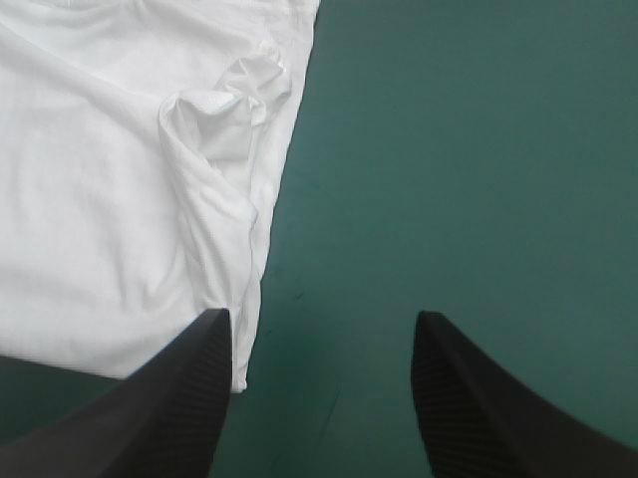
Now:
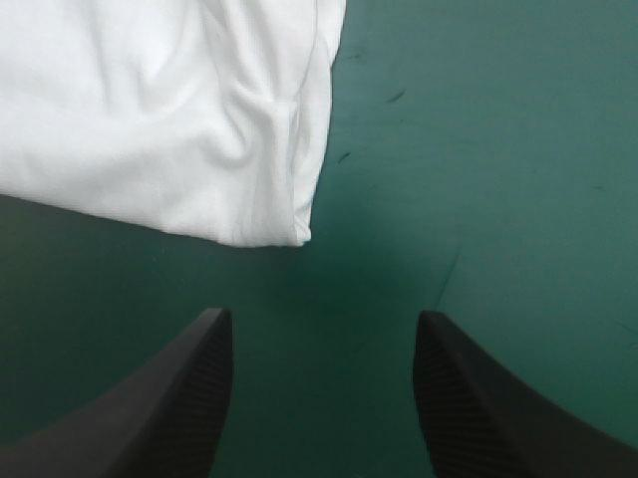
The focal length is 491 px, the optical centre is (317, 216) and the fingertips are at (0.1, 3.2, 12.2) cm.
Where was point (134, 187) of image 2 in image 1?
[137, 358]
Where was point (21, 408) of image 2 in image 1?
out of view
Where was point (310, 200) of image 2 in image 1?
[247, 362]
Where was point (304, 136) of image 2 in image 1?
[244, 322]
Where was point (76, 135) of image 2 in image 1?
[102, 327]
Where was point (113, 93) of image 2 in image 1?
[127, 300]
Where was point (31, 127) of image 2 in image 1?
[73, 323]
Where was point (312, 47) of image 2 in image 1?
[250, 273]
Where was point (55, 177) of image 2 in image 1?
[87, 354]
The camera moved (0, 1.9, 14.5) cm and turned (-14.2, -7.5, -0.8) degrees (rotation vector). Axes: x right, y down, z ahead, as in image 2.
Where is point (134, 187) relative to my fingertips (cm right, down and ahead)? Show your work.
In image 1: (137, 358)
Lens distortion: small
Corrected for the turn = (137, 358) rotated by (14.2, 7.5, 0.8) degrees = (211, 228)
Disparity in x = 211 − 134 = 77 px
Pixels from centre = 211 − 317 = -106 px
Depth = (focal length × move right − pixels from centre × move ahead) / disparity = (491 × 0 − (-106) × 14.5) / 77 = (0 − (-1537)) / 77 = 1537 / 77 = 20.0 cm
Right of the camera = (x − centre x) × depth / focal length = (134 − 317) × 20.0 / 491 = -7.5 cm
Down from the camera = (y − centre y) × depth / focal length = (187 − 216) × 20.0 / 491 = -1.2 cm
Offset = (right, down, depth) − fingertips = (-7.5, -1.2, 20.0) − (0.1, 3.2, 12.2) = (-7.6, -4.4, 7.8) cm
If I closed now, would that point be between the fingertips? no
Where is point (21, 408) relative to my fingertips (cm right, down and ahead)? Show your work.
In image 1: out of view, so can't triangulate
Depth by eye ≈ 20.8 cm
Right of the camera = (x − centre x) × depth / focal length = (21 − 317) × 20.8 / 491 = -12.5 cm
Down from the camera = (y − centre y) × depth / focal length = (408 − 216) × 20.8 / 491 = 8.1 cm
Offset = (right, down, depth) − fingertips = (-12.5, 8.1, 20.8) − (0.1, 3.2, 12.2) = (-12.6, 4.9, 8.6) cm
If I closed now, would that point be between the fingertips? no
